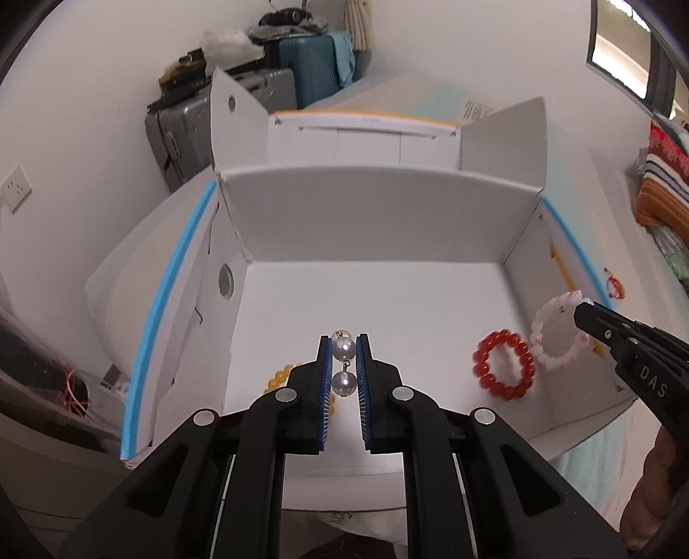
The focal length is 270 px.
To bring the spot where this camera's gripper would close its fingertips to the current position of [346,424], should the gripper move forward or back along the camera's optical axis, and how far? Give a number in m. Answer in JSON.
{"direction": "forward", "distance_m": 0.068}

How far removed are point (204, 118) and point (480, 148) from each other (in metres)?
0.60

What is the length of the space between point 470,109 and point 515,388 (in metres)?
0.94

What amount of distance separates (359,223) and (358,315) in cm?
9.2

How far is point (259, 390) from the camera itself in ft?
0.70

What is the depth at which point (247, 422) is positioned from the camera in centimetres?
6.2

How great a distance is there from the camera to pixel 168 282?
14.0cm

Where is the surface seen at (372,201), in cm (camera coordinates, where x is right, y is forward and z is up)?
(2.8, 23.8, 7.6)

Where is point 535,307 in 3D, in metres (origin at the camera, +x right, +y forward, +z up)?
(0.216, 0.239, -0.028)

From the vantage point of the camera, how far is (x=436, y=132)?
1.299ft

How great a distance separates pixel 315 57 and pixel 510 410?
1.05 meters

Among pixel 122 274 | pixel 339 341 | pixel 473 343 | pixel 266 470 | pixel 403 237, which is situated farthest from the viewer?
pixel 122 274

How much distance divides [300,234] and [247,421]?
0.23 m

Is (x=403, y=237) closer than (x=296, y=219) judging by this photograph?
No

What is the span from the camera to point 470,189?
8.81 inches

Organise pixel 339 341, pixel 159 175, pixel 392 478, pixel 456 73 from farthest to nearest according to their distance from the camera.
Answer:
pixel 456 73 > pixel 159 175 > pixel 392 478 > pixel 339 341

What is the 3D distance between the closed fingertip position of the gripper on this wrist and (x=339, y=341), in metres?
0.01

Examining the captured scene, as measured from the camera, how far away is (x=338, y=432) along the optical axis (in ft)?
0.64

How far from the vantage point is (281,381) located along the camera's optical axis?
0.701 feet

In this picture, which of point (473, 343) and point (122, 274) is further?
point (122, 274)

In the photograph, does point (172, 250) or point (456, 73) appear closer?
point (172, 250)

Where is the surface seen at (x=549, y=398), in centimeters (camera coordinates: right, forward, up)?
(21.7, 19.4, -12.2)

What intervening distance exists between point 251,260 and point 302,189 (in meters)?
0.11

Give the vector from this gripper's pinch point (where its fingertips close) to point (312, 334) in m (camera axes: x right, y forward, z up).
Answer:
(-0.028, 0.117, -0.015)

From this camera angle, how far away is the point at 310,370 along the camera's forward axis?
0.307 ft

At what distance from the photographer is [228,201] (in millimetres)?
225

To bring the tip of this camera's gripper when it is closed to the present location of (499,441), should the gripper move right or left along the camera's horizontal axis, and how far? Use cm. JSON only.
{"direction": "right", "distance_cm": 4.2}
